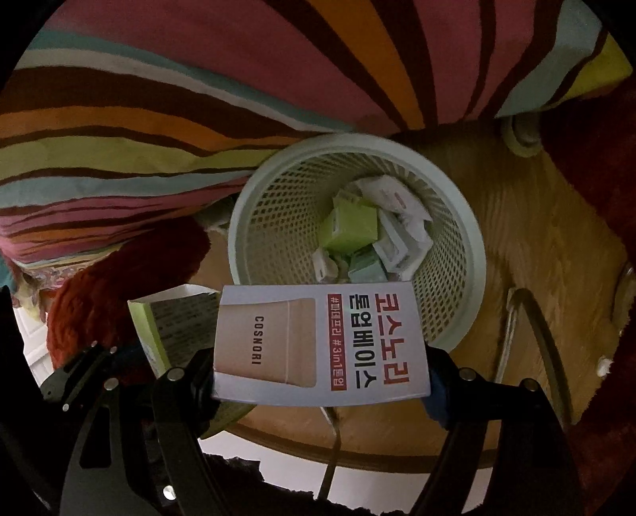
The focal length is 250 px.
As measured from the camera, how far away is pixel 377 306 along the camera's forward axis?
9.4 cm

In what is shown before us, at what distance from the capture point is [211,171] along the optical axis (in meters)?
0.17

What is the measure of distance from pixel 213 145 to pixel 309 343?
123 millimetres

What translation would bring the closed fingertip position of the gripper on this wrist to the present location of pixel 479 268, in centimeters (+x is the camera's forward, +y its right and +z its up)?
(4.5, 13.1, 3.1)

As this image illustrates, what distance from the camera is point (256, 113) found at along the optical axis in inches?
4.03

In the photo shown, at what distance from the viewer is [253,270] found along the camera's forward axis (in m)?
0.28

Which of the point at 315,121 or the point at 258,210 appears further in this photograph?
the point at 258,210

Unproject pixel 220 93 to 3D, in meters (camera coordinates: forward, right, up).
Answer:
(0.077, -0.042, 0.070)

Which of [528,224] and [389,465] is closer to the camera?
[528,224]

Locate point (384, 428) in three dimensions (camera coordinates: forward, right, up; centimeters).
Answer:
(61.1, 19.5, -51.7)

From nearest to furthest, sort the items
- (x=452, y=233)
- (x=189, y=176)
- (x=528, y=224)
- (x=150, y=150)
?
1. (x=150, y=150)
2. (x=189, y=176)
3. (x=452, y=233)
4. (x=528, y=224)

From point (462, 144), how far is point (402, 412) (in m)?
0.67

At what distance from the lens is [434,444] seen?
1.885 ft

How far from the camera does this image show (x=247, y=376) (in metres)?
0.08

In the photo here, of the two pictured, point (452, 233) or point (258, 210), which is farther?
point (258, 210)

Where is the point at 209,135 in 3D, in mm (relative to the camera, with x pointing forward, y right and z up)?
(111, -62, 70)

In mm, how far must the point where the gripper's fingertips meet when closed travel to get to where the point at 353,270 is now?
226

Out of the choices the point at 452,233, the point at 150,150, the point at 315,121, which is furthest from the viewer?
the point at 452,233

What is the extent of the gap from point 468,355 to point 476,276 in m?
0.39

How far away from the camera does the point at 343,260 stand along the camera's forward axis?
382mm

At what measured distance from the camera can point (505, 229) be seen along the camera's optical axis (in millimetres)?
342

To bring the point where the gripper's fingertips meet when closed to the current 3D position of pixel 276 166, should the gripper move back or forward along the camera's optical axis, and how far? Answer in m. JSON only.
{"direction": "forward", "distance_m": 0.069}

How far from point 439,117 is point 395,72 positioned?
0.10m

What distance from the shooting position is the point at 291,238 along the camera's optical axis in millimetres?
336

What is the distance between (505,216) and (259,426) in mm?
1063

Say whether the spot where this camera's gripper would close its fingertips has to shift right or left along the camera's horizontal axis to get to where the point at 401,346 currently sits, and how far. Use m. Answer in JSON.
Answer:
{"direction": "right", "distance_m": 0.029}

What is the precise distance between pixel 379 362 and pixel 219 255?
58.4cm
